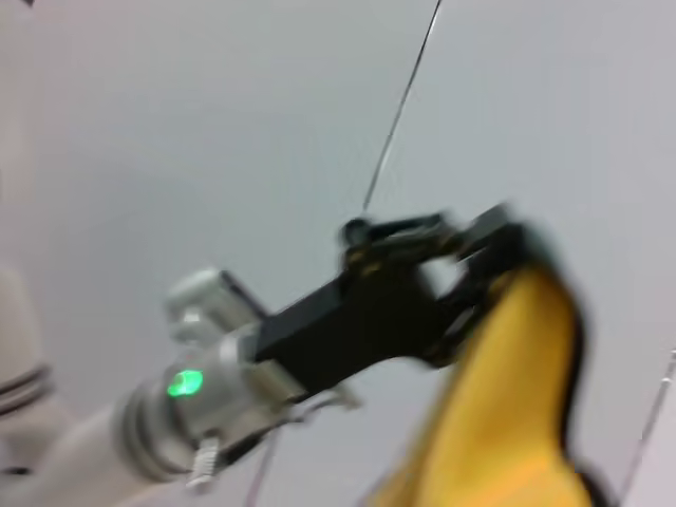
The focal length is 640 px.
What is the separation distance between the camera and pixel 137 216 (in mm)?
709

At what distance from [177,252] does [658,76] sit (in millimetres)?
591

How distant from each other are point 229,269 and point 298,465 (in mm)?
238

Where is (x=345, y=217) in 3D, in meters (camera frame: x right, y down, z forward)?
(0.001, -0.044, 0.731)

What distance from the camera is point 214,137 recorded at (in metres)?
0.71

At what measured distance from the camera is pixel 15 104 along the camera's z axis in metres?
0.69

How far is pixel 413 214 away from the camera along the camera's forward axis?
739 millimetres

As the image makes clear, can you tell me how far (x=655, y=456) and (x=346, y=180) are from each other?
1.565 feet

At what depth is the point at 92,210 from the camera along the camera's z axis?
704mm

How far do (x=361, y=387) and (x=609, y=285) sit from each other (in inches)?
12.51

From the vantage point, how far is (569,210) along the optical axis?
0.76m

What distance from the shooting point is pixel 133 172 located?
70.7 centimetres

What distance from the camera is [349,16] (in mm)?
723

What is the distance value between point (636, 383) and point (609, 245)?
0.17m

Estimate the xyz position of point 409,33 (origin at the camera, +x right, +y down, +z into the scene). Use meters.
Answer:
(0.073, -0.252, 0.730)

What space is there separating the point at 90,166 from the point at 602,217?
0.59 m

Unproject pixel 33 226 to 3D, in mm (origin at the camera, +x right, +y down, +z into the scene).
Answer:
(-337, -31, 698)

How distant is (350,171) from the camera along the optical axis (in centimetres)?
73.0
